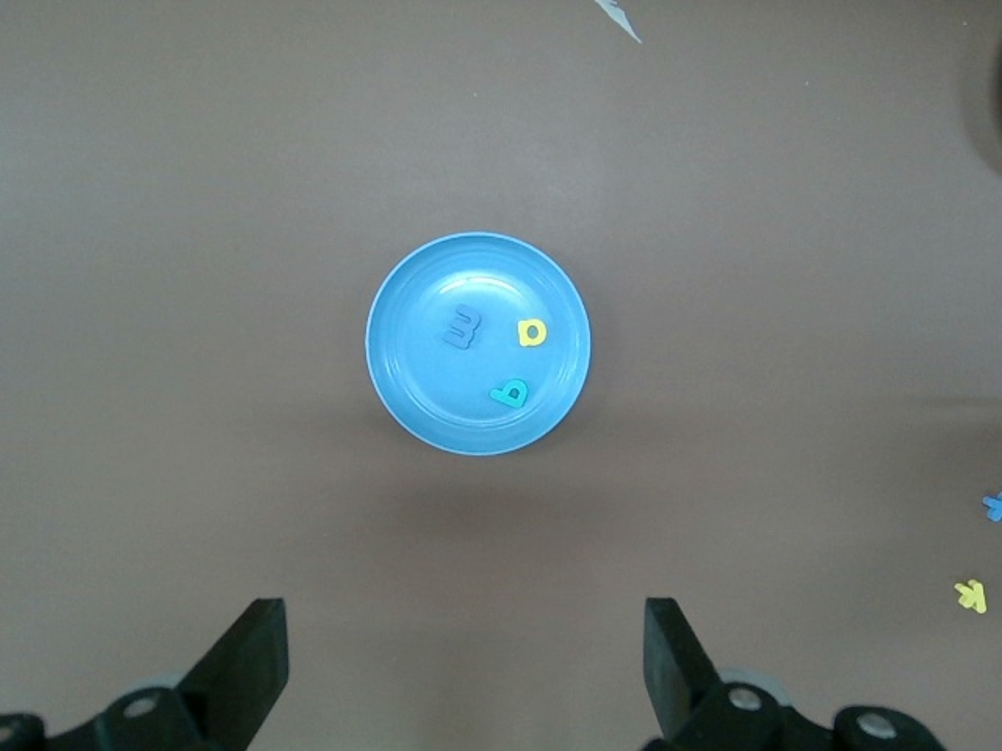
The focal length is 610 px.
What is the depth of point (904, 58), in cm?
51.8
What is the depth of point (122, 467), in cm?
57.6
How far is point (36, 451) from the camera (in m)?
0.574
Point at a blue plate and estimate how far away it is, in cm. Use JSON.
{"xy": [478, 335], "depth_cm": 55.1}
